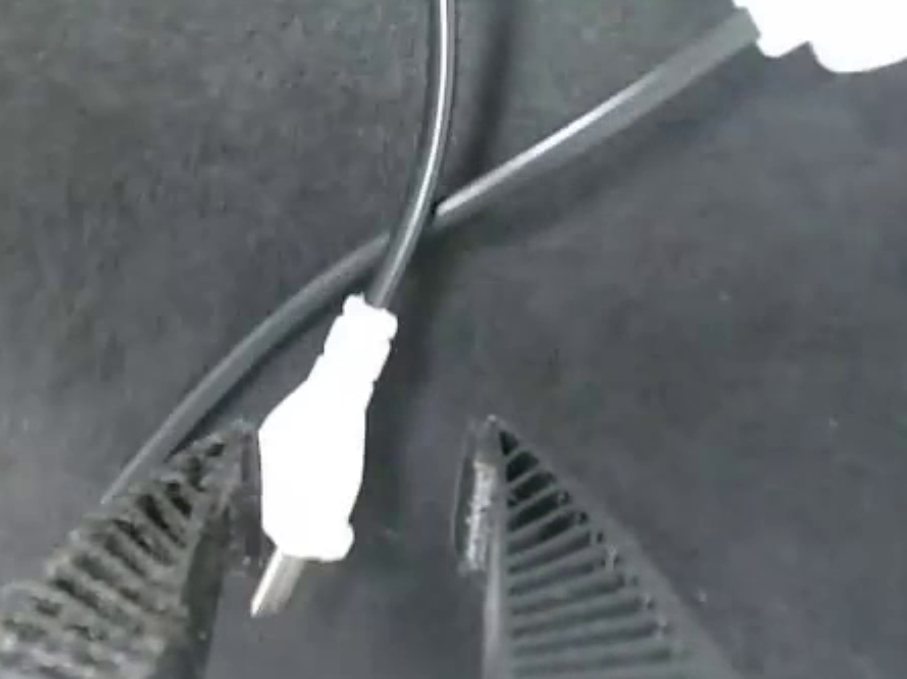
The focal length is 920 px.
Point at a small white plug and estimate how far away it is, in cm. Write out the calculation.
Location: (314, 431)
Endpoints: (291, 555), (342, 309)
Apparent size = √((342 − 291)² + (555 − 309)²) = 251 px
Actual size ≈ 3.9 cm
Depth = focal length × actual size / apparent size = 920 × 3.9 / 251 = 14.3 cm
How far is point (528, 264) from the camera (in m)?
0.150
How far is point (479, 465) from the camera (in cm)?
11.8
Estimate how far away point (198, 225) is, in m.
0.162
